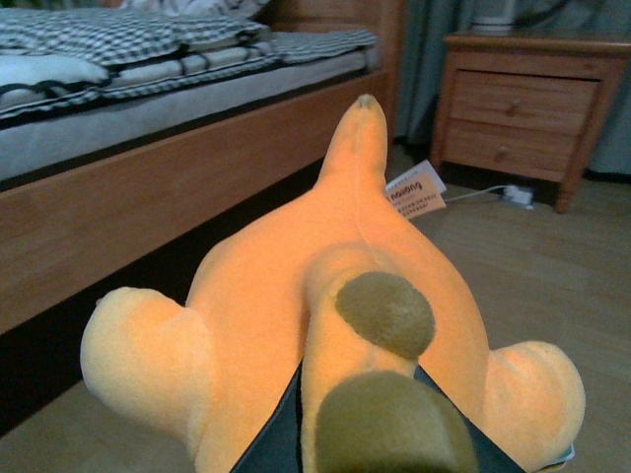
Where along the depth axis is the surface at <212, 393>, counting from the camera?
11.4 cm
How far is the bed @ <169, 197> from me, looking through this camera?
64.5 cm
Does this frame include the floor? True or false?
True
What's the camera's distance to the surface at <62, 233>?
52.0 cm
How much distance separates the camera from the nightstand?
141.0 cm
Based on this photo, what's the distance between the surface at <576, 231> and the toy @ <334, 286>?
144.1 cm
